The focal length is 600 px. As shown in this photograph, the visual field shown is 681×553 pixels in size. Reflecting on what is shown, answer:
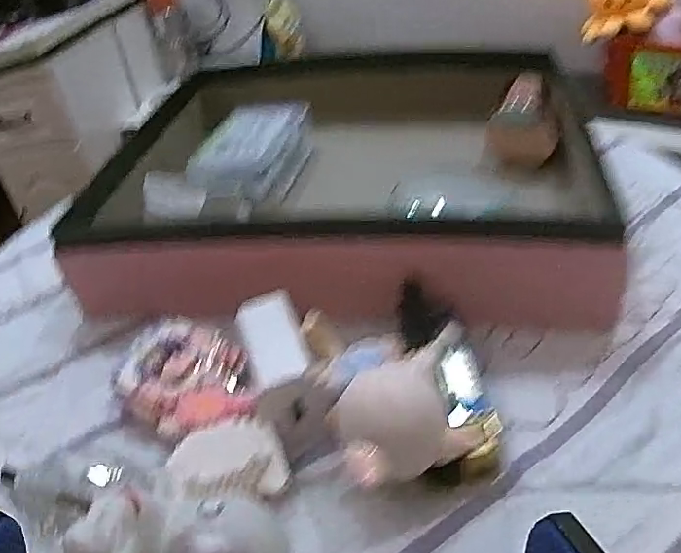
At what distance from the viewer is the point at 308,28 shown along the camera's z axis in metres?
1.447

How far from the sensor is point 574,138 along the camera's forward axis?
33.2 centimetres

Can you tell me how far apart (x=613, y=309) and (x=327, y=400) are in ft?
0.446

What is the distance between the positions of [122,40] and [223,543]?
138.9 centimetres

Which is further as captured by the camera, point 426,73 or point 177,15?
point 177,15

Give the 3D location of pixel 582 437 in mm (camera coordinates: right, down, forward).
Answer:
(96, 60, 216)

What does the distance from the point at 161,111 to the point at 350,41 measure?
1.159 metres

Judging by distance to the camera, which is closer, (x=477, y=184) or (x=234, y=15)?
(x=477, y=184)

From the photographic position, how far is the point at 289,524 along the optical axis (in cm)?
20.3

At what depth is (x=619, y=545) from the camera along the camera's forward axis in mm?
177

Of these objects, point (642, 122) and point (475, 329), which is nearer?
point (475, 329)

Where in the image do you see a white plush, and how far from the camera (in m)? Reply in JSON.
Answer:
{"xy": [187, 548], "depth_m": 0.160}

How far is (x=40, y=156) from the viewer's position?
122.3cm

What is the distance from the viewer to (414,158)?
39.5 cm

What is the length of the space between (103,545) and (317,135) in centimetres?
34.4

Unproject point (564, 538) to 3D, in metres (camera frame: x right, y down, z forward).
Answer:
(0.041, 0.044, 0.093)

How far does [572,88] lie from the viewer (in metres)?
0.342

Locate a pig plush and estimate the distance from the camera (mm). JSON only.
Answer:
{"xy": [405, 416], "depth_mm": 190}

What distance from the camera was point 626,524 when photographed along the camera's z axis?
0.183m
